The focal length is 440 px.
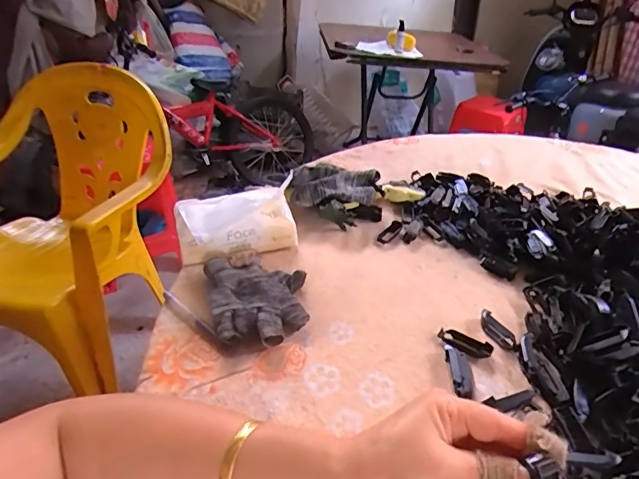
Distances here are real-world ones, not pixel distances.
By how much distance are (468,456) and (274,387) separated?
197mm

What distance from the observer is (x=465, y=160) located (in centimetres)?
82.6

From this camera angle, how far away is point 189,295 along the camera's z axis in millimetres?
492

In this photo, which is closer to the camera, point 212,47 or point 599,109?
point 599,109

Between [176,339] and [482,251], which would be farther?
[482,251]

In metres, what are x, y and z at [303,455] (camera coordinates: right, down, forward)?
(-0.009, 0.131, 0.268)

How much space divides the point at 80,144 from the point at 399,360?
3.622 ft

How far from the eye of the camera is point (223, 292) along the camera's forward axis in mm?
462

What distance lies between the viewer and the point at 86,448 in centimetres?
29.1

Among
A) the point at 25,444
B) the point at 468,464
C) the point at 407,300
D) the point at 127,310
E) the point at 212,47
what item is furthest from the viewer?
the point at 212,47

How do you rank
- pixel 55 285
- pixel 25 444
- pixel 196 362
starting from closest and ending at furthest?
pixel 25 444, pixel 196 362, pixel 55 285

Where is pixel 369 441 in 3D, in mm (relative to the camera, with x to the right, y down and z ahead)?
(30, 120, 259)

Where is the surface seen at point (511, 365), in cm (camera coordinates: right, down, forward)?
(19.1, 12.5, 42.1)

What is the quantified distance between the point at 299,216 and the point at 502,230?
0.273 m

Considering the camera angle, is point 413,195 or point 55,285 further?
point 55,285

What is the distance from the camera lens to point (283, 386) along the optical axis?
403 millimetres

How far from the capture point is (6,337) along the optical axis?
1304 mm

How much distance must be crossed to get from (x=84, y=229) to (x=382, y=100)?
2.089 meters

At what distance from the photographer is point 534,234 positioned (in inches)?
21.83

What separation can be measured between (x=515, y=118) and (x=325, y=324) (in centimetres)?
186.1

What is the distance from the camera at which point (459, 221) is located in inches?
24.09

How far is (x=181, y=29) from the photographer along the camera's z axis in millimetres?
2064

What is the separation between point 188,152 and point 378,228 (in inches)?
60.90
